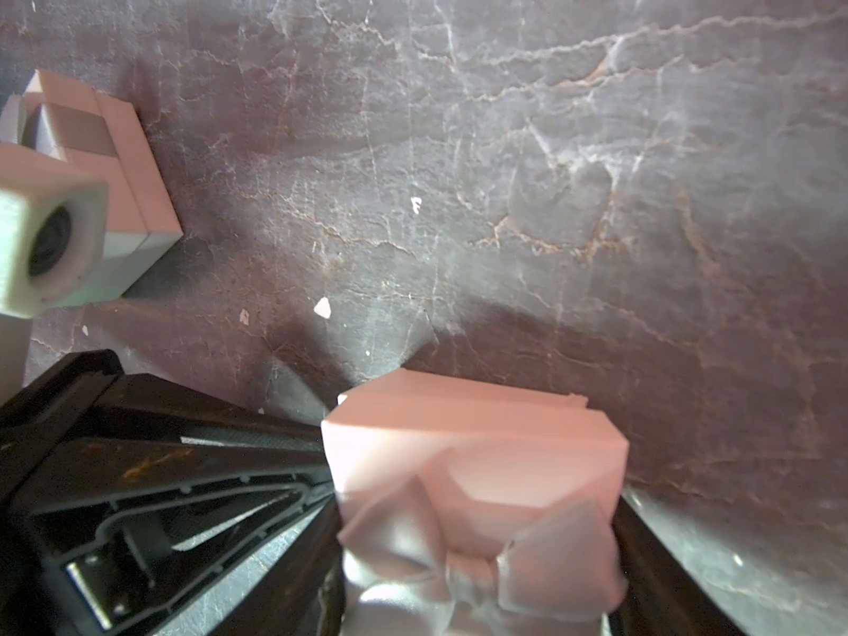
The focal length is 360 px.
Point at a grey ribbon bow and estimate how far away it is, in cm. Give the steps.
Position in the image: (546, 588)
Edges: (344, 556), (618, 556)
Apparent size = 618 - 344 = 274 px
Real size ≈ 5.9 cm
Depth = focal length × real size / apparent size = 360 × 5.9 / 274 = 7.8 cm
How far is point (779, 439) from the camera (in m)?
0.099
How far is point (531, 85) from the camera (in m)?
0.114
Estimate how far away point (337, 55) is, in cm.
13.9
